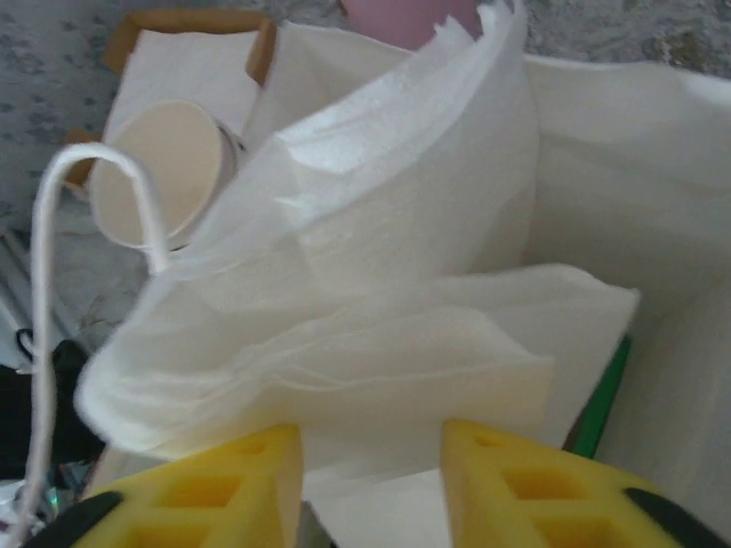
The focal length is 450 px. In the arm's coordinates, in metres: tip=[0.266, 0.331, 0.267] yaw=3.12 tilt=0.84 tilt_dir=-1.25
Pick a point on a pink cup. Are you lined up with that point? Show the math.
Pink cup: pixel (402, 23)
Spot straight below the gripper: (377, 442)
Gap right in the picture ≈ -0.028 m, after correcting for the viewing angle (in raw pixels, the point is right of the landing spot)
Gap up in the picture ≈ 0.295 m
Picture right, in the arm's axes = (cos(yaw), sin(yaw)) = (cos(3.12), sin(3.12)) = (-1.000, 0.022)
Picture up, in the arm's axes = (-sin(yaw), cos(yaw)) = (-0.022, -1.000)
Move = gap right · picture right + gap up · picture up = -0.028 · (-1.000, 0.022) + 0.295 · (-0.022, -1.000) = (0.022, -0.296) m
New position = tip + move = (0.266, 0.331) + (0.022, -0.296) = (0.288, 0.035) m
Length of the move = √(0.022² + (-0.296)²) = 0.297 m
Lined up (within 0.02 m)? 0.297 ≥ 0.02, so no
